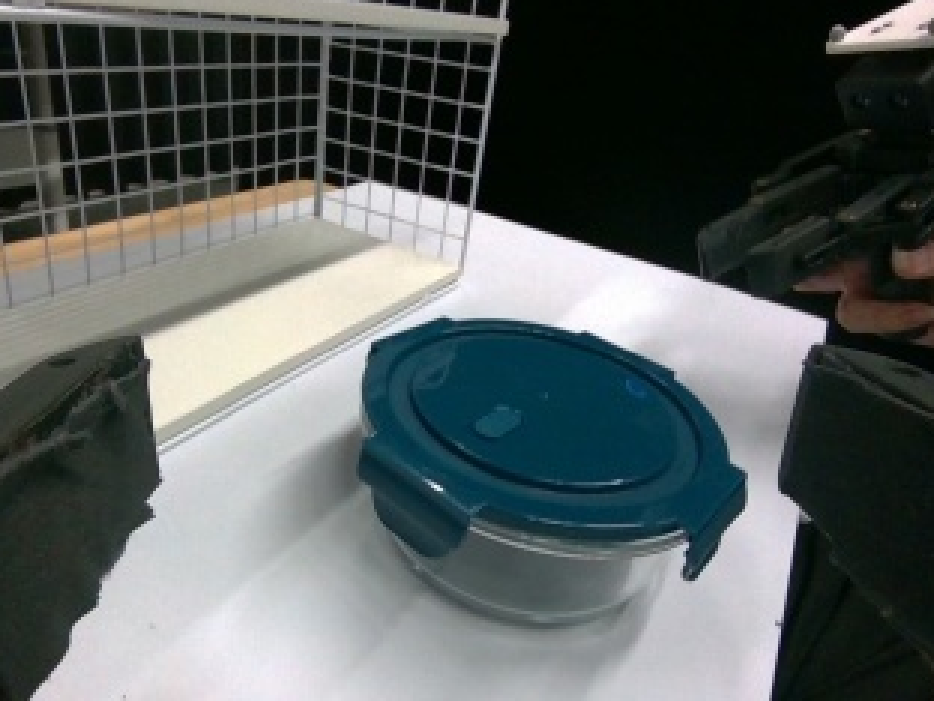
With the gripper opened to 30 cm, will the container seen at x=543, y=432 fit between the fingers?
Yes
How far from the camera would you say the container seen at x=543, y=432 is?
Around 0.247 m
